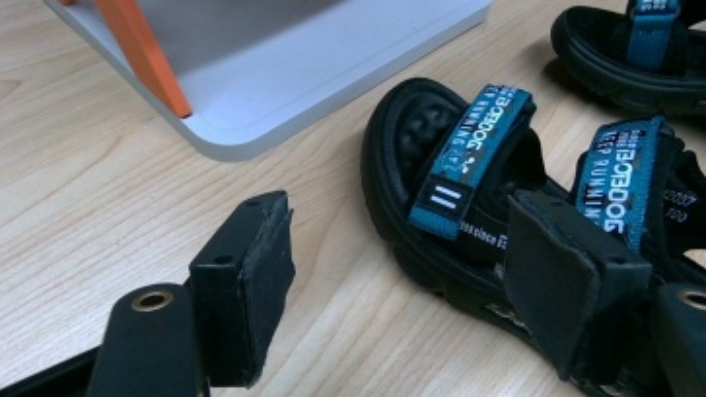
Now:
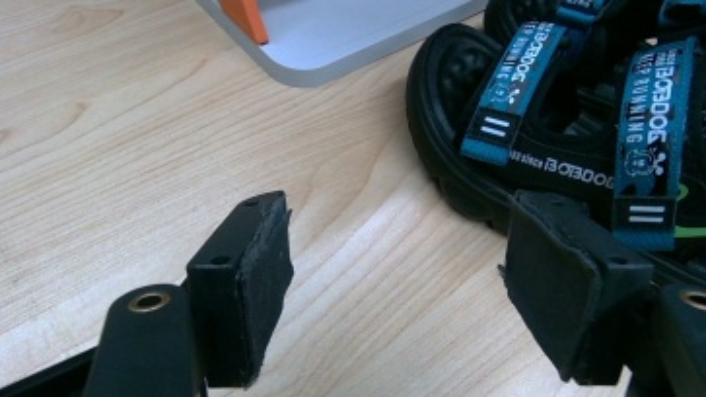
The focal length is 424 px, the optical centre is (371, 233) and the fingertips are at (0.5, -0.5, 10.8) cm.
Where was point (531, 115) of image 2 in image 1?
[486, 188]
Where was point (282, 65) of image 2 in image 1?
[208, 141]
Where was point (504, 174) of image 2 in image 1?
[455, 246]
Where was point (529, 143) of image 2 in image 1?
[482, 217]
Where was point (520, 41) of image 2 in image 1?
[480, 104]
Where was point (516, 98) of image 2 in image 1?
[470, 167]
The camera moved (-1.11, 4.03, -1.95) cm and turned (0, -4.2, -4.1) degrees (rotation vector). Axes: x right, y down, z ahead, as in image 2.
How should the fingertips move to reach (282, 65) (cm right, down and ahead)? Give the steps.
Same point in image 1: (208, 141)
Lens distortion: small
With the camera's turn undone = (208, 141) rotated by (0, 4.2, 4.1) degrees = (249, 133)
Disparity in y = 133 − 65 = 68 px
Pixels from centre = 133 − 233 = -100 px
Depth = (focal length × move down − pixels from centre × move ahead) / disparity = (424 × 4.03 − (-100) × (-1.95)) / 68 = (1708.72 − 195) / 68 = 1513.72 / 68 = 22.3 cm
Right of the camera = (x − centre x) × depth / focal length = (282 − 371) × 22.3 / 424 = -4.7 cm
Down from the camera = (y − centre y) × depth / focal length = (65 − 233) × 22.3 / 424 = -8.8 cm
Offset = (right, down, depth) − fingertips = (-4.7, -8.8, 22.3) − (0.5, -0.5, 10.8) = (-5.2, -8.3, 11.5) cm
Would closing now pinch that exact spot? no
